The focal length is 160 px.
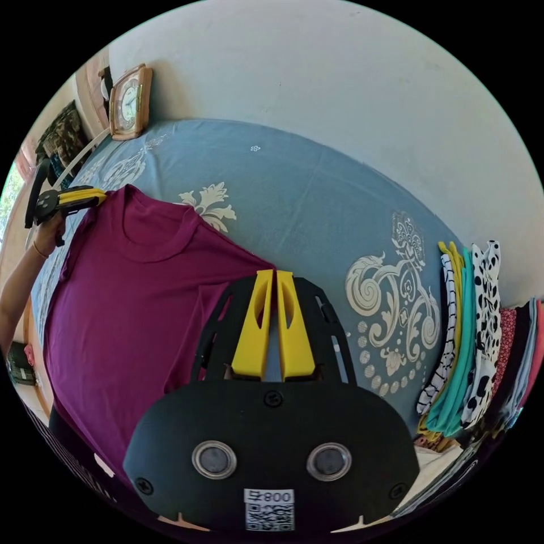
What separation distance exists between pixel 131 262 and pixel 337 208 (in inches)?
14.59

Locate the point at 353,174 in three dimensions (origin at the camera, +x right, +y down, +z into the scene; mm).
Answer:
(186, -230, 291)

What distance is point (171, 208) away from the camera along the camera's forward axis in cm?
23.0

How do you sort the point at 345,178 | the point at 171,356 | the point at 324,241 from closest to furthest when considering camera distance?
1. the point at 171,356
2. the point at 324,241
3. the point at 345,178

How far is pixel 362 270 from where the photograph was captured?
22.5cm

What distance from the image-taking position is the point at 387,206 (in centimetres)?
27.3

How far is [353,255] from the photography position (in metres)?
0.231

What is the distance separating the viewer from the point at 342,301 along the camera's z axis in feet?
0.687

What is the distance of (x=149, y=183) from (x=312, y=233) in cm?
37.3

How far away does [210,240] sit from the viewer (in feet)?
0.712

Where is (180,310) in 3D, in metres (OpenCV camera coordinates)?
(-0.124, 0.047, 0.194)

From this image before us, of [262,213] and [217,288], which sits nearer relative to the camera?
[217,288]

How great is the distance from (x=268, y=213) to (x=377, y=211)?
0.221 m

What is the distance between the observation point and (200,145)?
0.304 meters

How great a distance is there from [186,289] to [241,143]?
360mm

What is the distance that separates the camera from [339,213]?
9.99 inches

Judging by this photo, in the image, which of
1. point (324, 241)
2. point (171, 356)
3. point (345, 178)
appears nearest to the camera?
point (171, 356)

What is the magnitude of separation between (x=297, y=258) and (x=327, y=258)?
45 mm

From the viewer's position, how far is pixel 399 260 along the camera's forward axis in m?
0.236

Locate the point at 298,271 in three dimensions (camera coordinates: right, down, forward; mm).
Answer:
(38, -7, 219)

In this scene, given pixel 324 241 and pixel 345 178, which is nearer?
pixel 324 241

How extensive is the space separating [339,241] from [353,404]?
234 millimetres

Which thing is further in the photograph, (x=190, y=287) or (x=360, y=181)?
(x=360, y=181)
